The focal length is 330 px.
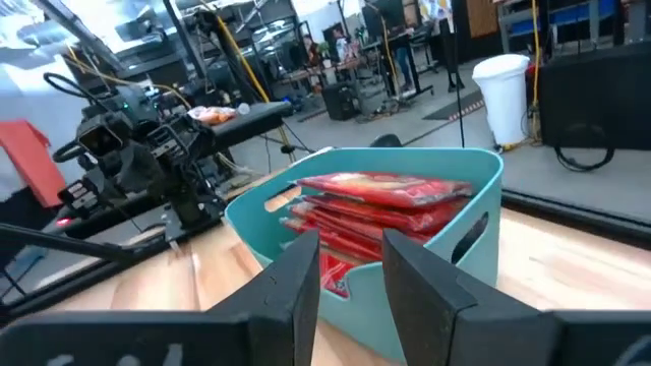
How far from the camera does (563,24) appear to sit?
2.52 m

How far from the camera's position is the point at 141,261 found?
640mm

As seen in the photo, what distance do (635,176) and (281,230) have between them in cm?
200.3

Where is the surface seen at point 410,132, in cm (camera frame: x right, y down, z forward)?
(81.5, -49.0, 311.2)

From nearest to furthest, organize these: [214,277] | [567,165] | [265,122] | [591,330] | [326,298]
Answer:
1. [591,330]
2. [326,298]
3. [214,277]
4. [265,122]
5. [567,165]

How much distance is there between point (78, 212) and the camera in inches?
19.11

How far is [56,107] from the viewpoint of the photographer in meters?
3.67

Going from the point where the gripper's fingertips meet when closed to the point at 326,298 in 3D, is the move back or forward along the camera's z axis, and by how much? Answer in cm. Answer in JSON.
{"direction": "forward", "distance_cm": 16.6}

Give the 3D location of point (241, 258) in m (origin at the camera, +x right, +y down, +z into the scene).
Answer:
(-0.130, 0.117, 0.523)

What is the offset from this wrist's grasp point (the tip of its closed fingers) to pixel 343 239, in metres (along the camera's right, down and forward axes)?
(0.009, 0.037, 0.229)

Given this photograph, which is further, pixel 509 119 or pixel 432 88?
pixel 432 88

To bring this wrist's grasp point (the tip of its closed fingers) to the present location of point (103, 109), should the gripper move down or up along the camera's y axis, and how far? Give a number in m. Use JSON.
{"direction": "up", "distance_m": 0.135}

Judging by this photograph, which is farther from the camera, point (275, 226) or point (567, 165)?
point (567, 165)

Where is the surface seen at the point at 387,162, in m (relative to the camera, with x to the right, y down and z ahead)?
(0.073, -0.026, 0.382)

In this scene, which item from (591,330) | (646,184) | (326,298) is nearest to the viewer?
(591,330)

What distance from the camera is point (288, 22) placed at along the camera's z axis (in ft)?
14.46

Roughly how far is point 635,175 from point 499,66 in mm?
1031

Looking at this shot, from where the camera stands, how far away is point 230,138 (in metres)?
1.00

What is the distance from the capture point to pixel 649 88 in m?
1.64

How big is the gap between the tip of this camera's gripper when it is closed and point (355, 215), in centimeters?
21.0

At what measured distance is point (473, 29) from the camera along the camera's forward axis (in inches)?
143.48

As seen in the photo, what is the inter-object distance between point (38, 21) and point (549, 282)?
16.667ft

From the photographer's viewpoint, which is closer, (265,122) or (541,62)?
(265,122)

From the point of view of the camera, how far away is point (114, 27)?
366.6 centimetres

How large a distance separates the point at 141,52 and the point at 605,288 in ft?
14.80

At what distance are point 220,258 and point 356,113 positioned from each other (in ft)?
12.41

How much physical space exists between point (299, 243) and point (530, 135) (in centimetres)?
271.3
